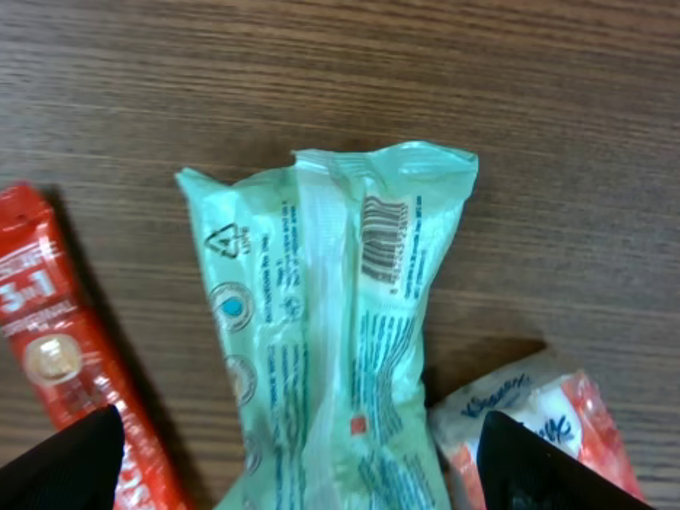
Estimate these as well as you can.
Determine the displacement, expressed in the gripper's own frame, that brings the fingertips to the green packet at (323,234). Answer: 0.6cm to the right / 2.6cm up / 4.3cm forward
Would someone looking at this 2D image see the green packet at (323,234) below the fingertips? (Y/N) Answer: N
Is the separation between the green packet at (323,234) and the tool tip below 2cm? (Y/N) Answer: N
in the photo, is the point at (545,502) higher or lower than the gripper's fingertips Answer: lower
